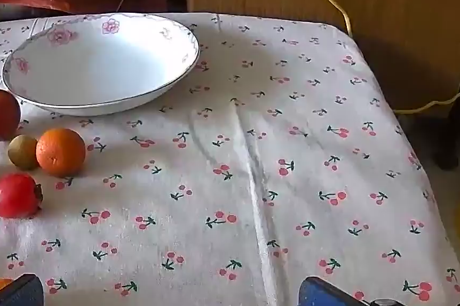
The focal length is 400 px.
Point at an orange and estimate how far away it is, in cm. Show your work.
Location: (59, 147)
Opposite edges: (60, 128), (60, 176)
Size in the image = 176 - 128 = 48 px
Real size ≈ 3.3 cm
Distance from the camera = focal length · real size / size in the image = 400 · 3.3 / 48 = 27.5 cm
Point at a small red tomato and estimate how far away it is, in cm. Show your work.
Location: (14, 195)
Opposite edges: (11, 173), (18, 217)
Size in the image = √((18 - 11)² + (217 - 173)²) = 45 px
Real size ≈ 2.9 cm
Distance from the camera = focal length · real size / size in the image = 400 · 2.9 / 45 = 25.8 cm
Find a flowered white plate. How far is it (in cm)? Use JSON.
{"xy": [94, 63], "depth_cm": 38.1}
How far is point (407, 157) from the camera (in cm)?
27.6
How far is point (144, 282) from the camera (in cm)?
21.7
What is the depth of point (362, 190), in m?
0.254
